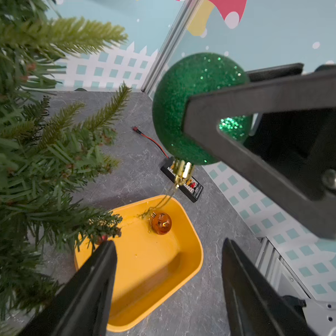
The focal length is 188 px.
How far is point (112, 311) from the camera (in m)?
0.312
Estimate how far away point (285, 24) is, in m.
0.508
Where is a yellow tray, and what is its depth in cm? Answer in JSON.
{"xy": [195, 262], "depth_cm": 39.4}
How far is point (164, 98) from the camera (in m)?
0.093
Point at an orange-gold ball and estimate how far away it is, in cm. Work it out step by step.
Pixel: (161, 223)
Endpoints: (150, 223), (171, 223)
Apparent span = 171 - 150 = 21 px
Actual span ≈ 4.8 cm
Distance = focal length × actual span / apparent span = 188 × 4.8 / 21 = 43.0 cm
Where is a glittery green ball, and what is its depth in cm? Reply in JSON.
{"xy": [183, 95], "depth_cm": 8.9}
